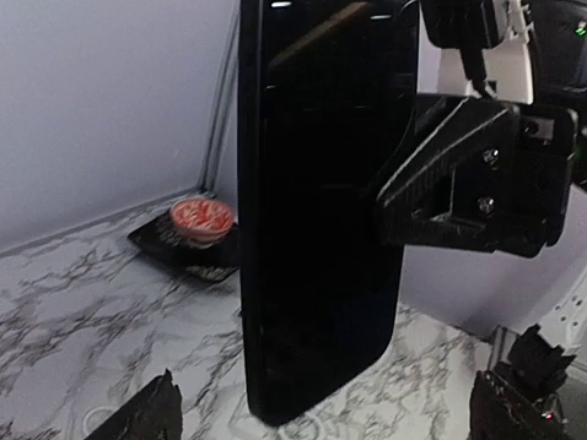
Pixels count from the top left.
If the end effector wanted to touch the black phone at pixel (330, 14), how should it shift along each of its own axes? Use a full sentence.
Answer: Seen from the gripper's frame, the fingertips reach the black phone by moving 2 mm right, 85 mm up and 51 mm forward.
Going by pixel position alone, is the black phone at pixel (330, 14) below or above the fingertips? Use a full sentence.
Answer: The black phone at pixel (330, 14) appears above the fingertips in the image.
